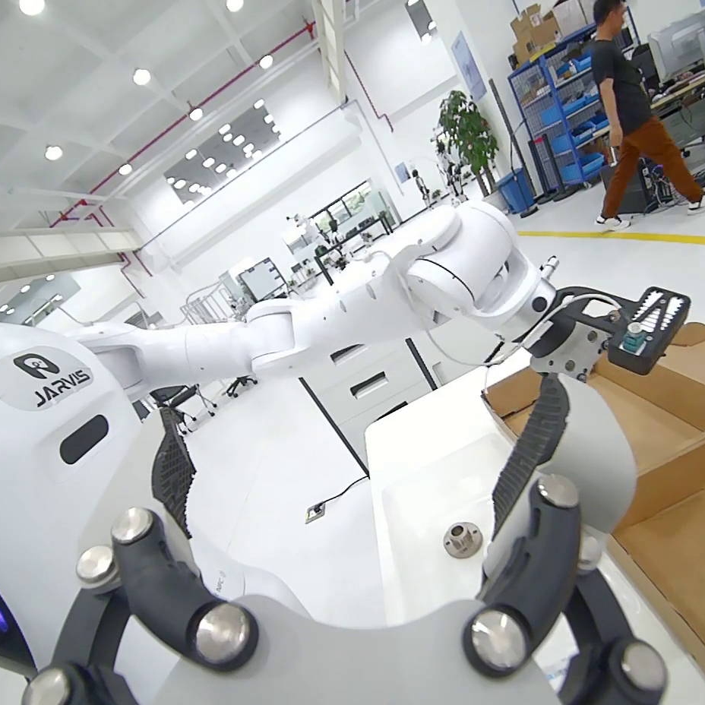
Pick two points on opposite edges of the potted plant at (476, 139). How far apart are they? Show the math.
True size ≈ 43.8 cm
Endpoints: (457, 151), (490, 131)
Size in the image = sqrt((490 - 457)^2 + (151 - 131)^2) = 39 px
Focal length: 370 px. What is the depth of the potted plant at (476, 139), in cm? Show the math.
Depth = focal length * true size / size in the image = 370 * 43.8 / 39 = 415.5 cm
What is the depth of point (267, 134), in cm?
586.9
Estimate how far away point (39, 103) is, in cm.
382.5
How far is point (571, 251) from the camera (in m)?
3.140
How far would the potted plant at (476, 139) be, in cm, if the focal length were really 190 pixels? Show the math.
Depth = focal length * true size / size in the image = 190 * 43.8 / 39 = 213.4 cm
